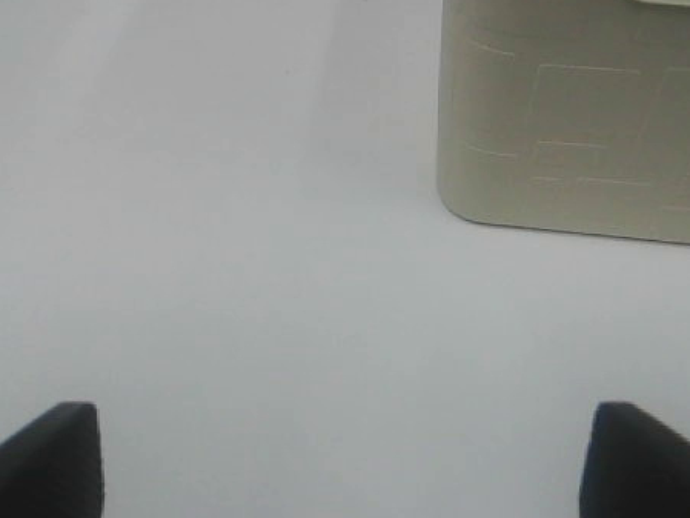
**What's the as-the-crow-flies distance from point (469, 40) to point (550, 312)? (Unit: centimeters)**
16.0 cm.

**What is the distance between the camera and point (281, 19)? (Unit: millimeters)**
606 mm.

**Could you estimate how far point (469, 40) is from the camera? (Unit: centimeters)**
35.8 cm.

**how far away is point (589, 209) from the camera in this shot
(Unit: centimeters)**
43.9 cm.

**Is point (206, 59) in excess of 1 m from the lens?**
Nope.

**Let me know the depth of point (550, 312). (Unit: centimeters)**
43.0 cm.

